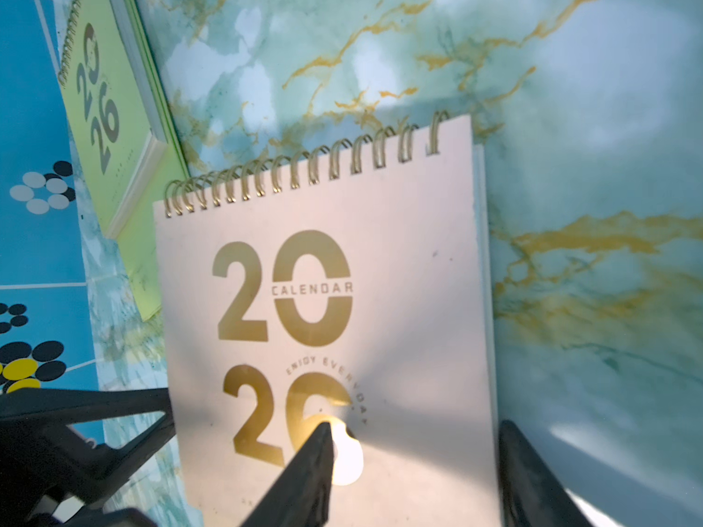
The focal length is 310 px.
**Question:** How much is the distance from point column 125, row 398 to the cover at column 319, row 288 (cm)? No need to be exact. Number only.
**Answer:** 14

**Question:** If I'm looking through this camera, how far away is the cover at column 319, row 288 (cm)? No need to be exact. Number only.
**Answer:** 11

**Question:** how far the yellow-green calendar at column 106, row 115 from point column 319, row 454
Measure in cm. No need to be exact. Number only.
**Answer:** 29

